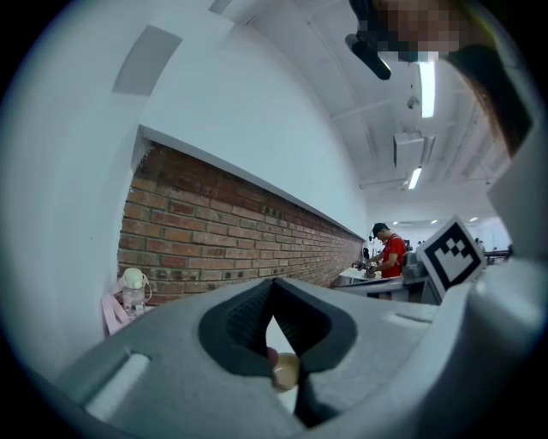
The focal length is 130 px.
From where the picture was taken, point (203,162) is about 55.6 centimeters away.
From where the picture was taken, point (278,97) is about 75.4 centimeters away.
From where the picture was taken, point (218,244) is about 60.9 centimeters away.
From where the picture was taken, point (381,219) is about 370.7 centimeters away.
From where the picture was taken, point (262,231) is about 81.8 centimeters away.
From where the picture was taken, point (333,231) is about 176.1 centimeters away.
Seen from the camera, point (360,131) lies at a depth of 188.5 centimeters.
